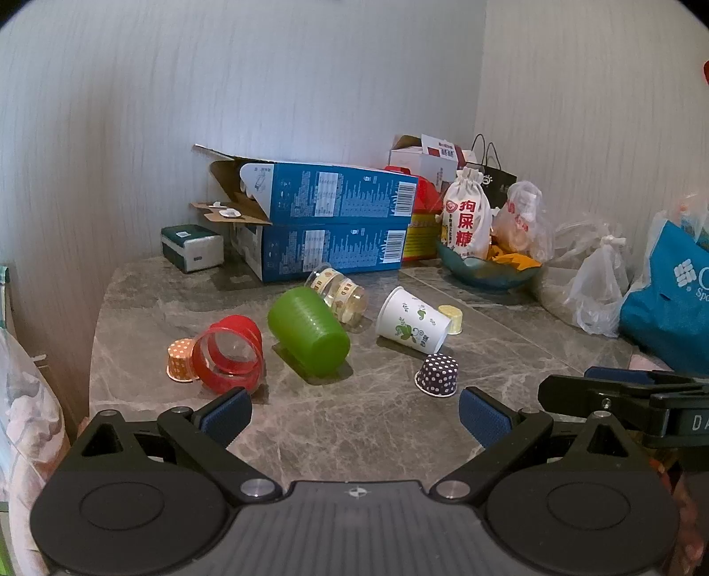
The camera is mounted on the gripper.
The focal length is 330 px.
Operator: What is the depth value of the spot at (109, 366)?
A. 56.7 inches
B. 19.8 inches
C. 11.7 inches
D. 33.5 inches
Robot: C
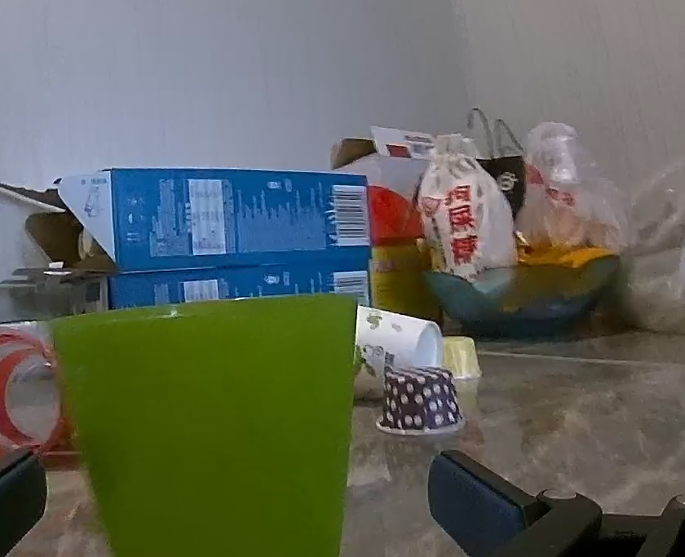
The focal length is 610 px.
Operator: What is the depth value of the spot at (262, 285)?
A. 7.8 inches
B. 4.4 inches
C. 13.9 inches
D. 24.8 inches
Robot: D
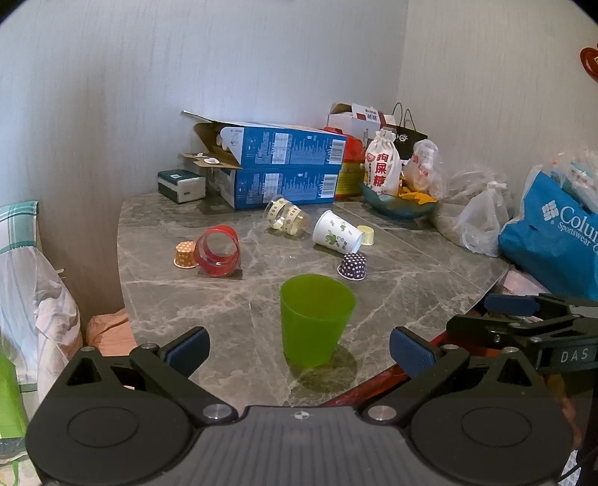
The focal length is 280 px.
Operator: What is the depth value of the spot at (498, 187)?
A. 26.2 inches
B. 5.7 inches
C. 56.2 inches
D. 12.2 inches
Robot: A
